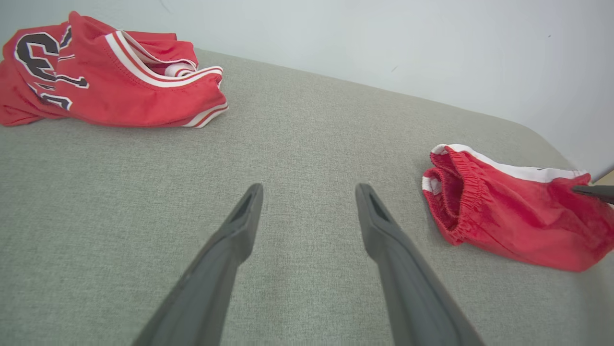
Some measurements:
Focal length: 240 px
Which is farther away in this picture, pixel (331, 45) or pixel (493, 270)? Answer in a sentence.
My answer is pixel (331, 45).
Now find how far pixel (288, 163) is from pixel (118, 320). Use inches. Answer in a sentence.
That's roughly 7 inches.
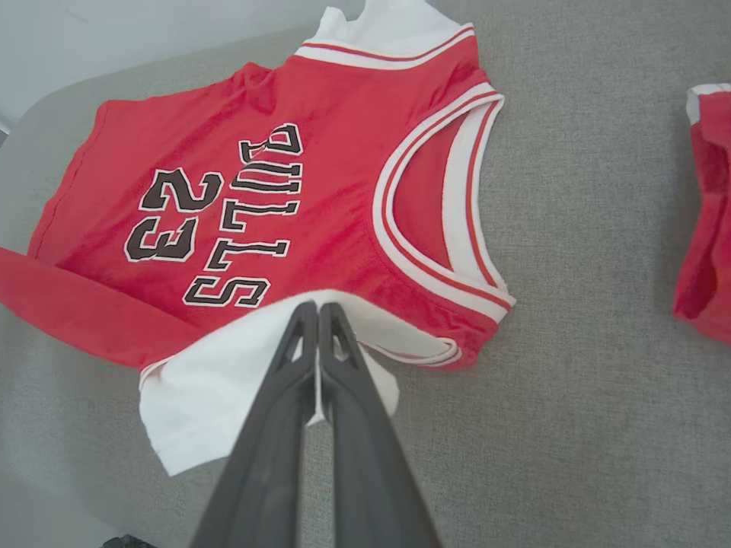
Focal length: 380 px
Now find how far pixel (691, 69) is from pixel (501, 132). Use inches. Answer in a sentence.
That's roughly 5 inches.
